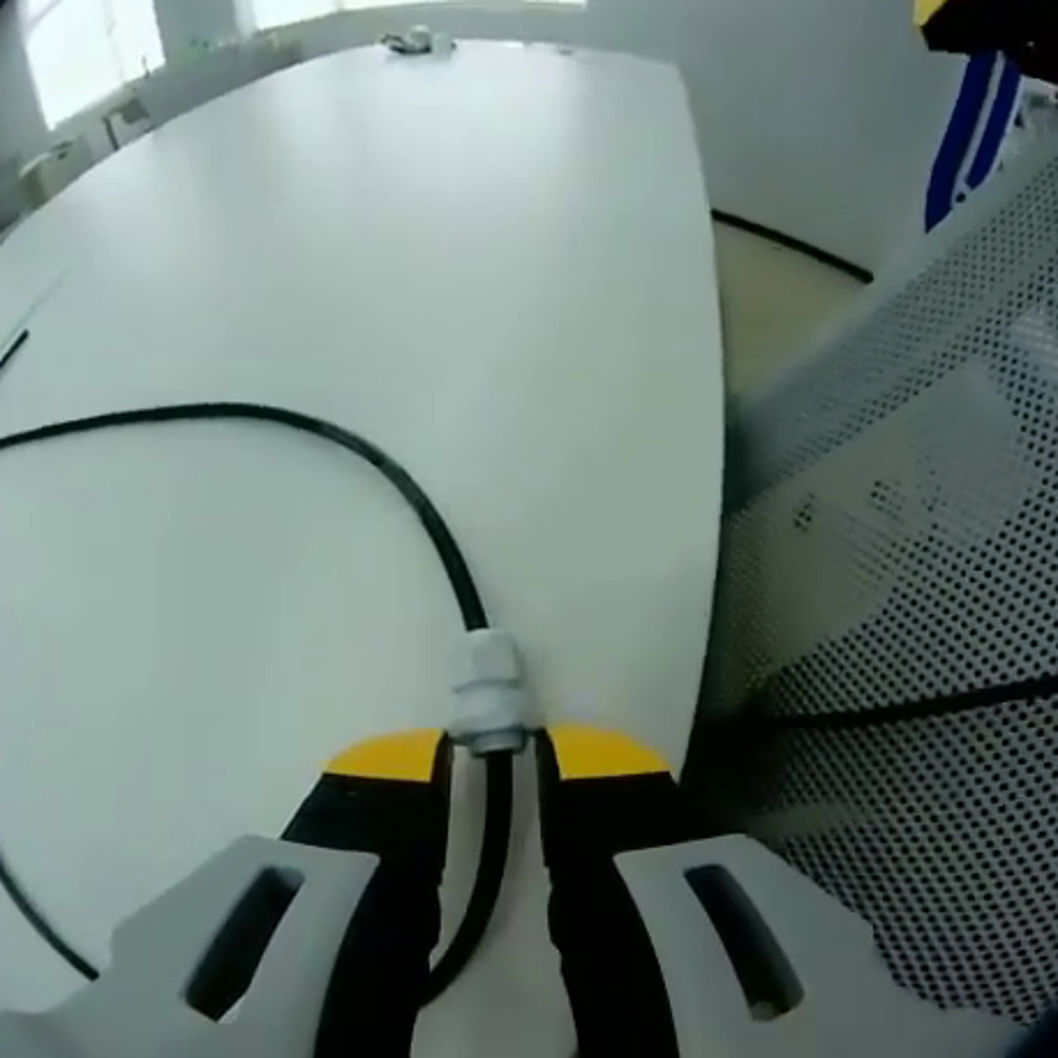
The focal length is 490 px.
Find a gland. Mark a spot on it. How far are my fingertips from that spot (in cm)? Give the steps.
Where the fingertips would meet: pixel (501, 738), depth ~ 11.6 cm
Gland: pixel (490, 696), depth ~ 11.5 cm
Forward = object depth - fingertip depth = 11.5 - 11.6 = -0.1 cm
Right of the fingertips ~ -0.3 cm
Down from the fingertips ~ -1.2 cm
Total distance = sqrt(forward**2 + right**2 + down**2) = sqrt((-0.1)**2 + (-0.3)**2 + (-1.2)**2) = 1.2 cm
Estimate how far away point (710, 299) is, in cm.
24.8
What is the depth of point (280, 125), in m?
0.463
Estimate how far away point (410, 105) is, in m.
0.473
